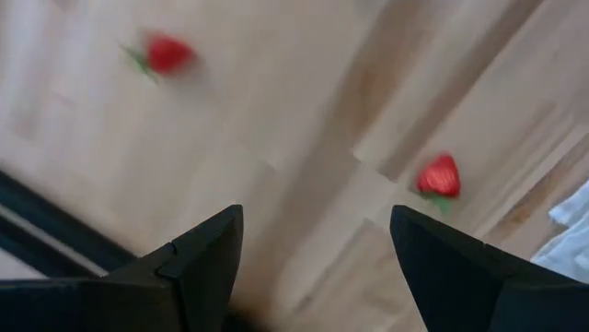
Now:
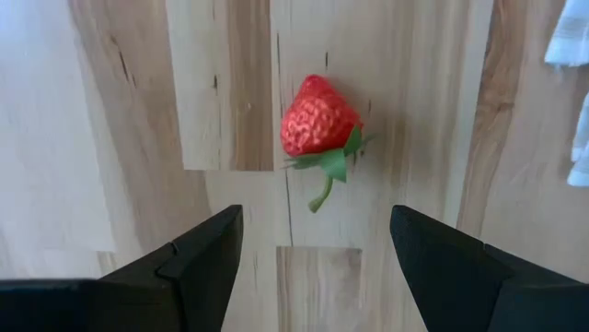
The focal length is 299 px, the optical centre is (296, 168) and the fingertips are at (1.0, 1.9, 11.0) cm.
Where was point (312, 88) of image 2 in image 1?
[447, 161]
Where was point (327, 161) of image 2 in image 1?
[437, 200]
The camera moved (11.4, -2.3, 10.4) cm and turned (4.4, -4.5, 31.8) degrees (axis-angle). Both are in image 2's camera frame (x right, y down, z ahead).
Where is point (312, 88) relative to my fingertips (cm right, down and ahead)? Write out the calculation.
Same point in image 1: (447, 161)
Lens distortion: small
Without the rotation = (447, 161) rotated by (-4.4, 4.5, -31.8) degrees = (454, 95)
Shift in x = 454 - 312 = 142 px
Pixels from centre = 454 - 296 = 158 px
Depth = (focal length × move right - pixels from centre × move ahead) / shift = (299 × 11.4 - 158 × 10.4) / 142 = (3408.6 - 1643.2) / 142 = 1765.4 / 142 = 12.4 cm
Right of the camera = (x - centre x) × depth / focal length = (312 - 296) × 12.4 / 299 = 0.7 cm
Down from the camera = (y - centre y) × depth / focal length = (88 - 168) × 12.4 / 299 = -3.3 cm
From the fingertips = (right, down, depth) - fingertips = (0.7, -3.3, 12.4) - (1.0, 1.9, 11.0) = (-0.3, -5.2, 1.4) cm
Between the fingers? no
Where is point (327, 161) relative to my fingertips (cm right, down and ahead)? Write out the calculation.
Same point in image 1: (437, 200)
Lens distortion: small
Without the rotation = (437, 200) rotated by (-4.4, 4.5, -31.8) degrees = (468, 135)
Shift in x = 468 - 327 = 141 px
Pixels from centre = 468 - 296 = 172 px
Depth = (focal length × move right - pixels from centre × move ahead) / shift = (299 × 11.4 - 172 × 10.4) / 141 = (3408.6 - 1788.8) / 141 = 1619.8 / 141 = 11.5 cm
Right of the camera = (x - centre x) × depth / focal length = (327 - 296) × 11.5 / 299 = 1.2 cm
Down from the camera = (y - centre y) × depth / focal length = (161 - 168) × 11.5 / 299 = -0.3 cm
From the fingertips = (right, down, depth) - fingertips = (1.2, -0.3, 11.5) - (1.0, 1.9, 11.0) = (0.2, -2.2, 0.5) cm
Between the fingers? no
